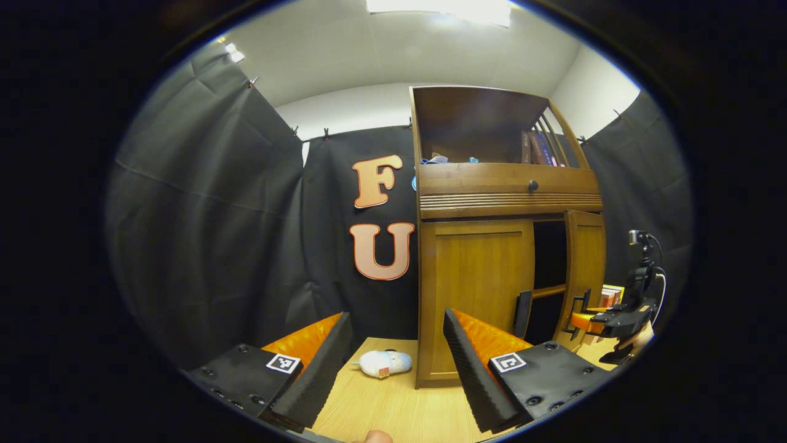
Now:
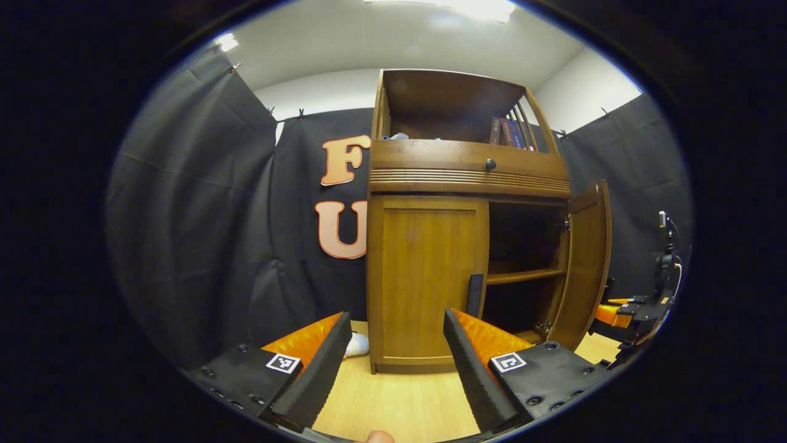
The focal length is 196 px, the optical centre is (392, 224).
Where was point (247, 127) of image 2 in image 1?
[273, 147]
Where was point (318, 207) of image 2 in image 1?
[353, 229]
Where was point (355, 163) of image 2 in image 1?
[388, 185]
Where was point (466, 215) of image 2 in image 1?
[514, 237]
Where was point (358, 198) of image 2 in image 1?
[394, 220]
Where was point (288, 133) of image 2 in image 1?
[314, 154]
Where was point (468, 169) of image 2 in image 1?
[512, 191]
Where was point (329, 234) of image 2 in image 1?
[365, 256]
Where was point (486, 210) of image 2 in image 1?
[530, 230]
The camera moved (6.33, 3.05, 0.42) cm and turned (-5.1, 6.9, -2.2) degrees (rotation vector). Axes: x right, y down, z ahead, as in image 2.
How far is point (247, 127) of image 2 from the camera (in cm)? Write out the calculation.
In image 1: (273, 147)
Lens distortion: too large to triangulate
Depth ≈ 65.7 cm
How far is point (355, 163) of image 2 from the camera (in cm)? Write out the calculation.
In image 1: (388, 185)
Lens distortion: too large to triangulate
Depth ≈ 95.5 cm
